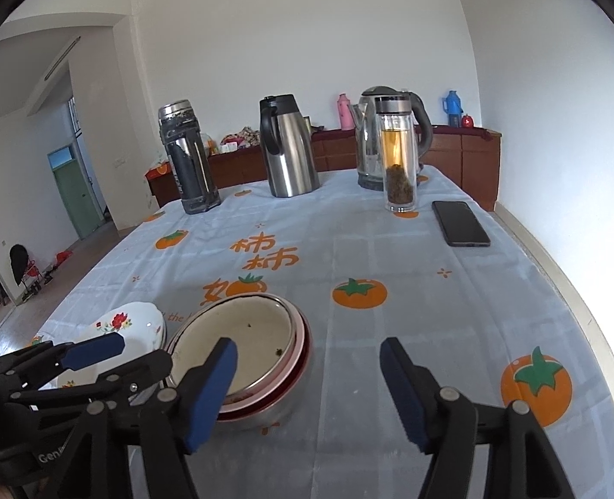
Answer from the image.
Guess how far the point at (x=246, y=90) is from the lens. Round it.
Looks like 233 centimeters.

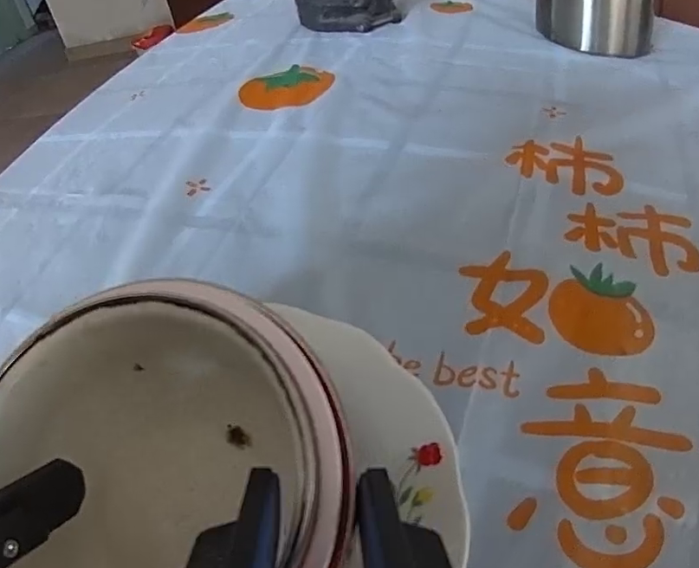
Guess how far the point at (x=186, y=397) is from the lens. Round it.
Looks like 16 centimeters.

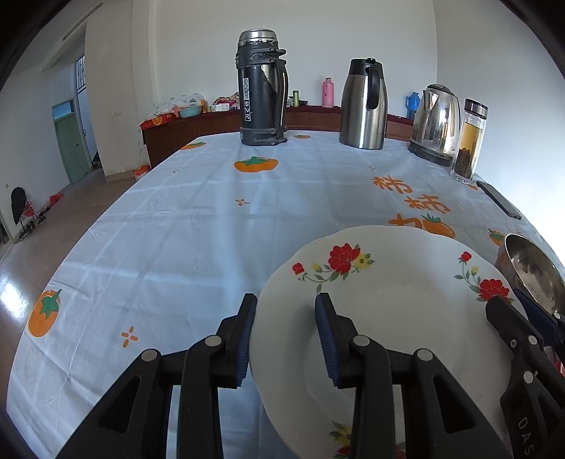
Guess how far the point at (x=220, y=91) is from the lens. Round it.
Looks like 206 centimeters.

